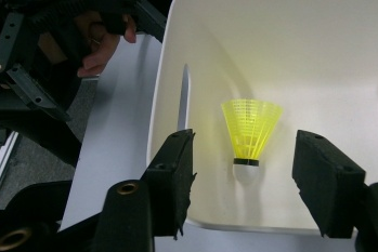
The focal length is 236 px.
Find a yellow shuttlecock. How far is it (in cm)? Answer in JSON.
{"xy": [250, 134], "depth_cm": 23.3}
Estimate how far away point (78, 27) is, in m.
0.229
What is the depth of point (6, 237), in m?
0.054
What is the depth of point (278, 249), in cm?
22.4
